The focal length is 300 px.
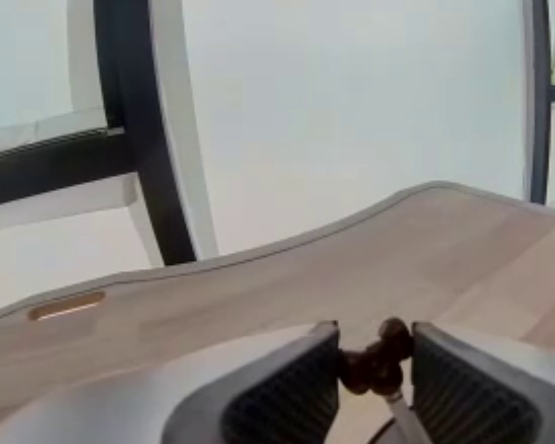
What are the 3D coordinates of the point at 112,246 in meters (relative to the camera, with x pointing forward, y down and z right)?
(0.783, 0.067, -0.417)

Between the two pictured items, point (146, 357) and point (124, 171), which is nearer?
point (146, 357)

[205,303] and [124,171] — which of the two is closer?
[205,303]

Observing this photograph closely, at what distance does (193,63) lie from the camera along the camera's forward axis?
0.725 m

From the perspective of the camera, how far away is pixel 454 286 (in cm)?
28.0

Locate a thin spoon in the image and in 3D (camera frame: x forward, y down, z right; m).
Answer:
(379,357), at (0.099, 0.048, 0.033)

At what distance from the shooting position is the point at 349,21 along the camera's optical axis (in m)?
0.784

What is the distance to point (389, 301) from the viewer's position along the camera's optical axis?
0.293 meters

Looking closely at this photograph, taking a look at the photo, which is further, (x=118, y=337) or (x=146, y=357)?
(x=118, y=337)

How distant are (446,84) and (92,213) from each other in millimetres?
1208

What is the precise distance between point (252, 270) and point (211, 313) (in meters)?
0.086

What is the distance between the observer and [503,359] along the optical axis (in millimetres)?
57

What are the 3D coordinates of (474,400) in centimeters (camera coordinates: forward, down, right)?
(5.9, 4.5, 4.4)

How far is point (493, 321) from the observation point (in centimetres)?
22.3

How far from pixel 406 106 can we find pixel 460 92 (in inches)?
11.93

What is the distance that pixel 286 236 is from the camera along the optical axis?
0.951 meters

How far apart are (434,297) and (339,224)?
0.752ft

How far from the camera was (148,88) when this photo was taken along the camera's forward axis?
62.3cm
